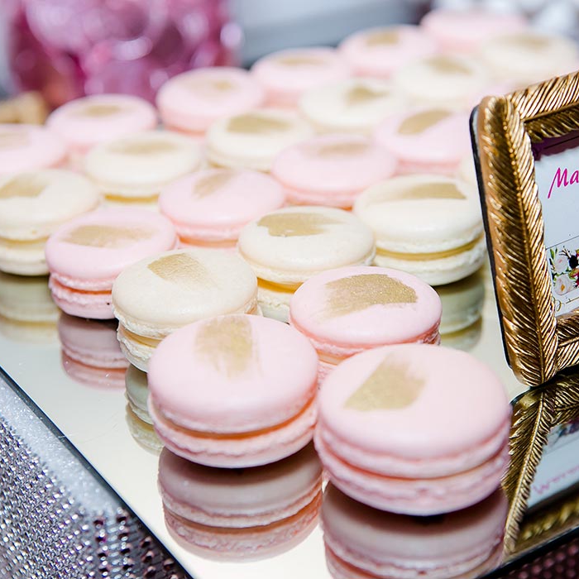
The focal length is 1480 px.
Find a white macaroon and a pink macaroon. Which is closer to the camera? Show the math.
White macaroon: at (301, 251), depth ≈ 44.9 cm
Pink macaroon: at (413, 428), depth ≈ 35.8 cm
Depths: 35.8 < 44.9
Answer: pink macaroon
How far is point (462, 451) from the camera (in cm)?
36.1
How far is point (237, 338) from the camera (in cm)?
39.5
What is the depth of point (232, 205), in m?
0.48
